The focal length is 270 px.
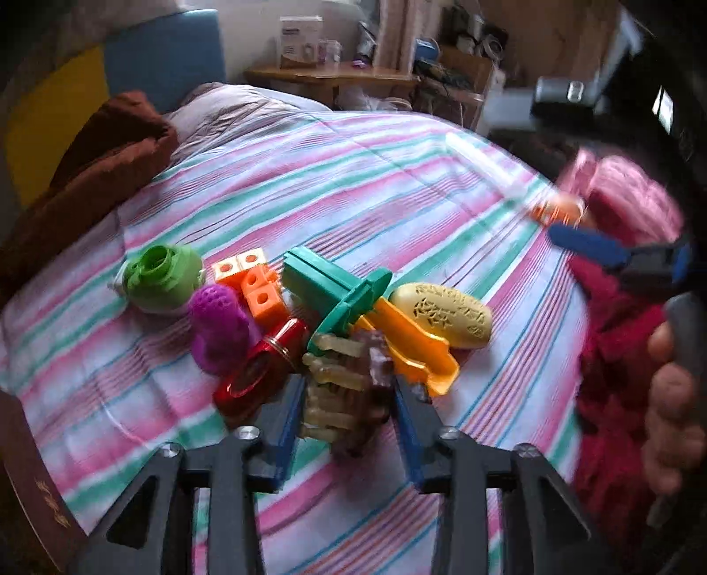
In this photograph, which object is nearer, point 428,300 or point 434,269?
point 428,300

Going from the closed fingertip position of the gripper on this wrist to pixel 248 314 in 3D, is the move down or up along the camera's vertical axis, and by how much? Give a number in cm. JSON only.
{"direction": "up", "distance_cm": 3.1}

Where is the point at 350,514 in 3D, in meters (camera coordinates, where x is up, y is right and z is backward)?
(-0.111, 0.001, -0.117)

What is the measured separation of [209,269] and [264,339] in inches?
3.82

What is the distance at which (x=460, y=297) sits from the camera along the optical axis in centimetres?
17.2

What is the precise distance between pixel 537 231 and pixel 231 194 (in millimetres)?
369

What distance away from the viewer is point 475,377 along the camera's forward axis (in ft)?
0.55

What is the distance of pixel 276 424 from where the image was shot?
8.5cm

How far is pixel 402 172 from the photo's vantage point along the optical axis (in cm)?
30.6

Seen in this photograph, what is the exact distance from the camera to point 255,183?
26.6cm

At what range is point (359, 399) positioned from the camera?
4.31 inches

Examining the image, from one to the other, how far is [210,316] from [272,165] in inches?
9.16

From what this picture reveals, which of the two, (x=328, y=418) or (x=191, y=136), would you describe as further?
(x=191, y=136)

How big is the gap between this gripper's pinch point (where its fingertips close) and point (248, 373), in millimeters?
54

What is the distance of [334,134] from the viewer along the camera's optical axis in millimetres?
351

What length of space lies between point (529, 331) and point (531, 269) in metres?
0.09

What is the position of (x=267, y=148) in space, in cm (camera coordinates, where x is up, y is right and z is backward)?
(21.8, -11.0, -31.5)

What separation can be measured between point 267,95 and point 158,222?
0.55 m

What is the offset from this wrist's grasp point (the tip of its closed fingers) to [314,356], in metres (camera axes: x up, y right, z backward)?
(0.012, -0.016, 0.000)

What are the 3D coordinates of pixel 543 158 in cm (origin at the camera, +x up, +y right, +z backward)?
(128.9, 167.9, -162.0)

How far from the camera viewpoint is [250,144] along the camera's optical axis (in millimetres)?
322

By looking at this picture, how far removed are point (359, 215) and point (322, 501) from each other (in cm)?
23.4

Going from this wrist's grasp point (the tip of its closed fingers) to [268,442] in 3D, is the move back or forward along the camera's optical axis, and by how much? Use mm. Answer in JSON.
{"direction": "back", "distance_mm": 55}

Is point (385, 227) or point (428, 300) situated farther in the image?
point (385, 227)

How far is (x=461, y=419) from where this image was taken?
0.497 ft

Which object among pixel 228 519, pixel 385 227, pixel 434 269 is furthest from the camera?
pixel 385 227

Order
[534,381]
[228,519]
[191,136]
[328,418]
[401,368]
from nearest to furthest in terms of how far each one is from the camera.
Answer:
[228,519] → [328,418] → [401,368] → [534,381] → [191,136]
